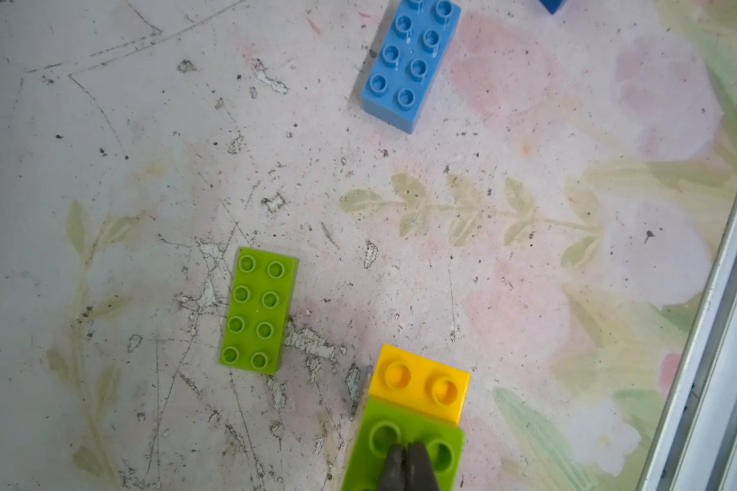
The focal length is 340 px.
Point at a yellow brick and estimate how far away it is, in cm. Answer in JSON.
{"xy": [419, 384], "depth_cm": 11.2}
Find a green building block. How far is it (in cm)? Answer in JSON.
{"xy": [263, 270], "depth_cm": 19.3}
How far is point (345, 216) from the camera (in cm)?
20.3
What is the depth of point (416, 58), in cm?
17.9
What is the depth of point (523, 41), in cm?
20.5
